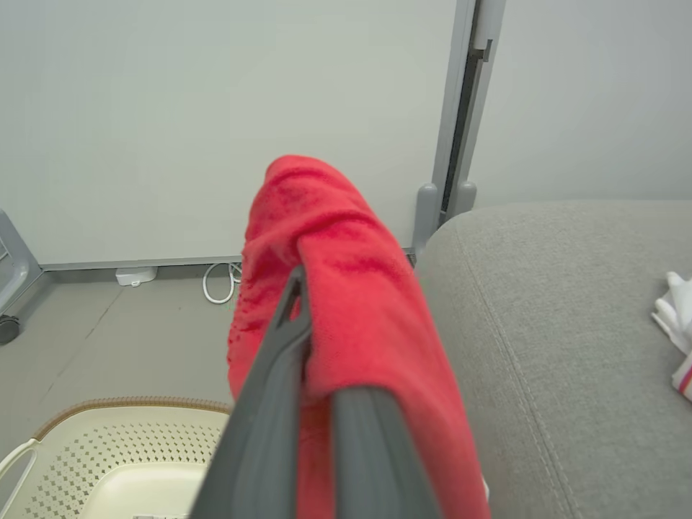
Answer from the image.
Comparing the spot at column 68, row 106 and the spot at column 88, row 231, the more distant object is the spot at column 88, row 231.
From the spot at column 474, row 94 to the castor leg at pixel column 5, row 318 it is 107.3 cm.
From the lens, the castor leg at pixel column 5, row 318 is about 70.3 cm away.
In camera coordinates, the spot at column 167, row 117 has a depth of 62.4 cm.
